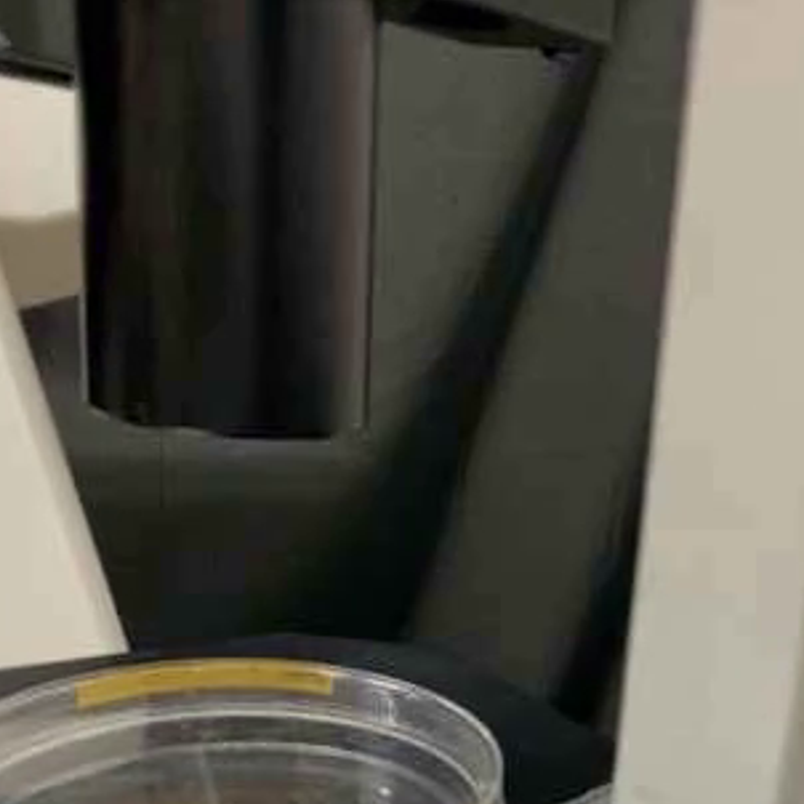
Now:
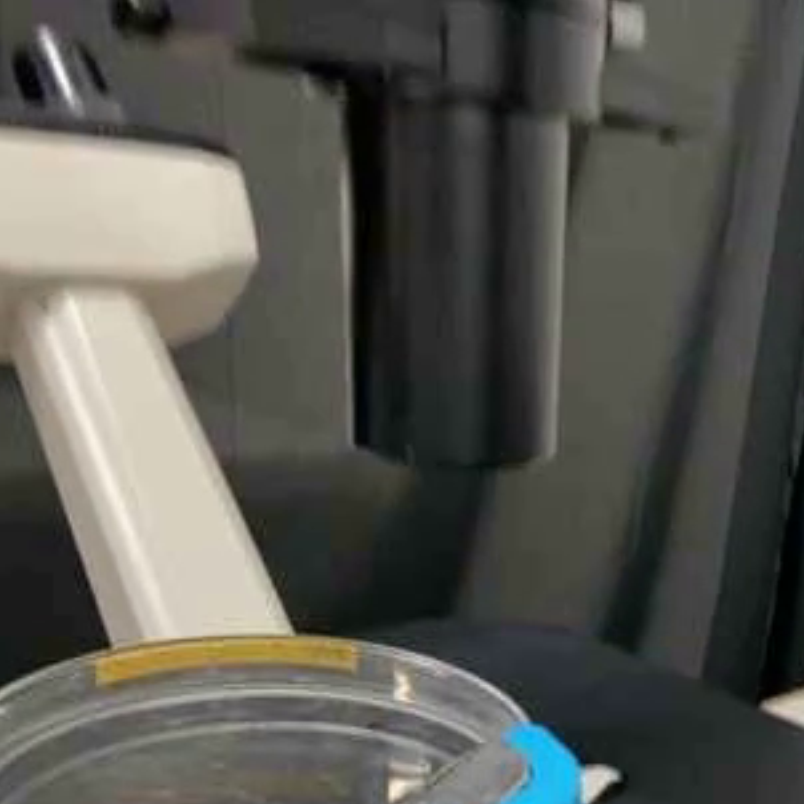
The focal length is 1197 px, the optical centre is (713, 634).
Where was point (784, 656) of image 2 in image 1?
hidden
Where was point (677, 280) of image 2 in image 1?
hidden
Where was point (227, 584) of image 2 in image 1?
[48, 576]
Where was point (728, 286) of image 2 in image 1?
hidden
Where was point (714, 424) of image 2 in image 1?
hidden
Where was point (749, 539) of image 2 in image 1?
hidden
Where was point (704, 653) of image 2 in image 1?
hidden
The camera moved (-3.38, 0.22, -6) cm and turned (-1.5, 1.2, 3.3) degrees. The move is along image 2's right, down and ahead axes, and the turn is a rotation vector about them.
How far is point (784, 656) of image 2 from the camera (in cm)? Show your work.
Match in image 1: hidden, so can't triangulate
Depth ≈ 110.8 cm
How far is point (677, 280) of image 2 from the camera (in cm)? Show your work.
Match in image 1: hidden, so can't triangulate
Depth ≈ 93.0 cm
